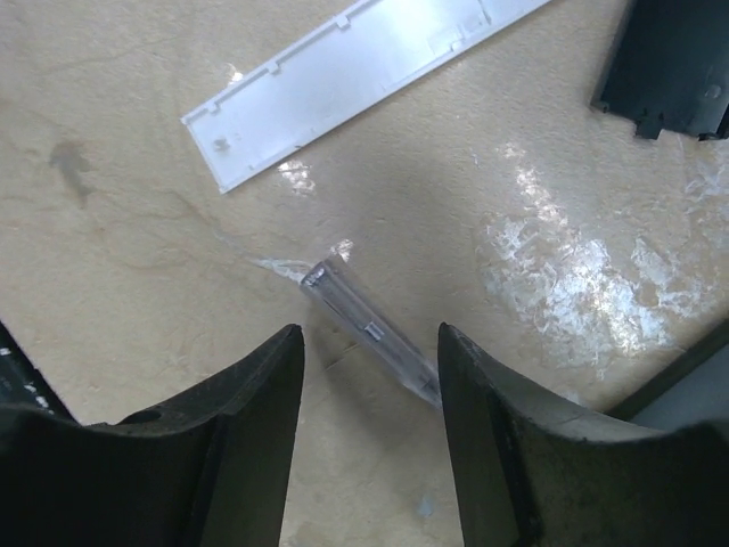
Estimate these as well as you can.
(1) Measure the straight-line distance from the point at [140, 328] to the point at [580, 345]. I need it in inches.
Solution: 6.4 inches
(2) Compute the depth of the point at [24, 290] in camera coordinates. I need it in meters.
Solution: 0.179 meters
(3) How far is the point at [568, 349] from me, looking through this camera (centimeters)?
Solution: 14.9 centimeters
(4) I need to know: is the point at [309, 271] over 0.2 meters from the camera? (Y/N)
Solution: N
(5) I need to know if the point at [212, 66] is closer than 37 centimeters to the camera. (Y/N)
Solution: Y
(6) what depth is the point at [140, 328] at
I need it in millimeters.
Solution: 174 millimeters
